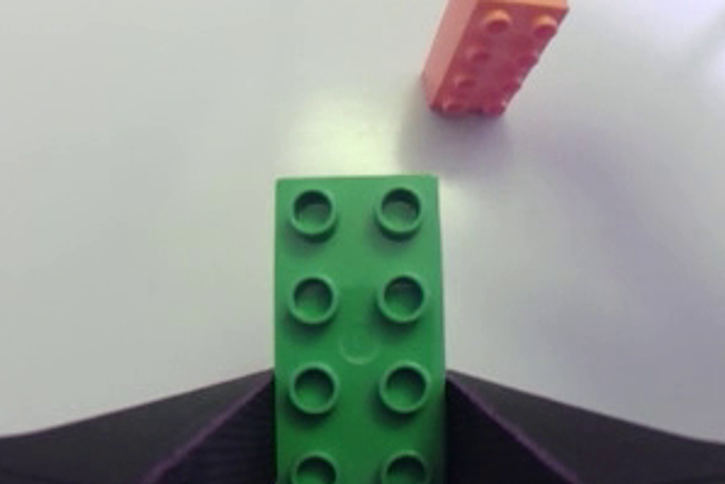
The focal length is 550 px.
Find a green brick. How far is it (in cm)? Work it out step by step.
Pixel: (358, 227)
Opposite edges: (276, 341), (444, 341)
Size in the image = 444 - 276 = 168 px
Actual size ~ 3.0 cm
Depth = focal length * actual size / size in the image = 550 * 3.0 / 168 = 9.8 cm
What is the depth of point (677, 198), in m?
0.208
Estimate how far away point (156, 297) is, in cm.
17.0
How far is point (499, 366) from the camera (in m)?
0.176
